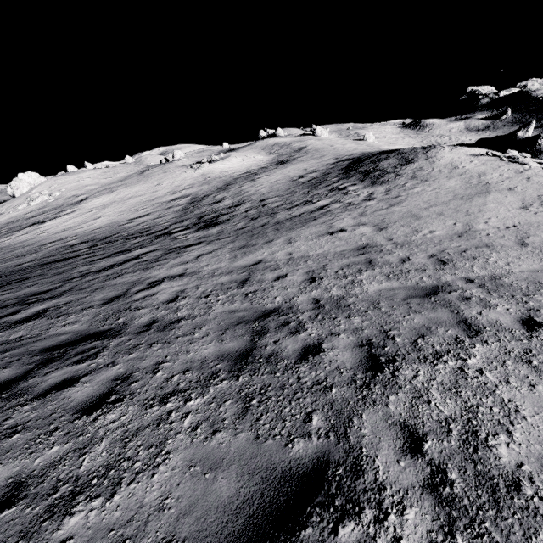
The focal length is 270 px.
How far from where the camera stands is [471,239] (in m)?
9.88

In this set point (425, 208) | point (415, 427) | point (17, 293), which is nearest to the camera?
point (415, 427)

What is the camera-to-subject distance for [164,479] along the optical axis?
2736 mm

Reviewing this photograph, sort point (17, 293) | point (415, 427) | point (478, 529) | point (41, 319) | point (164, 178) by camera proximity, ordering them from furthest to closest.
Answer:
point (164, 178) → point (17, 293) → point (41, 319) → point (415, 427) → point (478, 529)

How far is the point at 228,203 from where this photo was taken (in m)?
24.2

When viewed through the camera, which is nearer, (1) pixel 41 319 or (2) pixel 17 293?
(1) pixel 41 319

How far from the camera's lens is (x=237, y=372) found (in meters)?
4.38

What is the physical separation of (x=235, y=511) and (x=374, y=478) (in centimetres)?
130

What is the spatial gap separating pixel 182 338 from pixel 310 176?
2555 cm

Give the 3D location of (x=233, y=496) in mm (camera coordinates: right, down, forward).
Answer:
(-350, 2086, 2514)

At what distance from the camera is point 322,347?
4801 millimetres

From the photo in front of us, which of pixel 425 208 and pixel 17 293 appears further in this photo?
pixel 425 208

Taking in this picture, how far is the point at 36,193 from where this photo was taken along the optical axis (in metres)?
39.7

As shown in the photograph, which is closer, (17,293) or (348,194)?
(17,293)

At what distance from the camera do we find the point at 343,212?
15.4 meters

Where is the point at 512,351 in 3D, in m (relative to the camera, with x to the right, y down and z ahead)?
(3.78, 1.26, 4.25)

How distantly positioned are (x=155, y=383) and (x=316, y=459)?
107 inches

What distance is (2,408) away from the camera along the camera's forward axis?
4016mm

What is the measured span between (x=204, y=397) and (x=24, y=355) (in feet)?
14.8

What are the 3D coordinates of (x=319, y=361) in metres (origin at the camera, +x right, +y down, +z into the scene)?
(0.78, 1.46, 4.42)

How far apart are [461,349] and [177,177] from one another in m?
40.3

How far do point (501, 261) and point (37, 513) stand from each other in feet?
35.7

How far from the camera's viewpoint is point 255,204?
21.7 meters
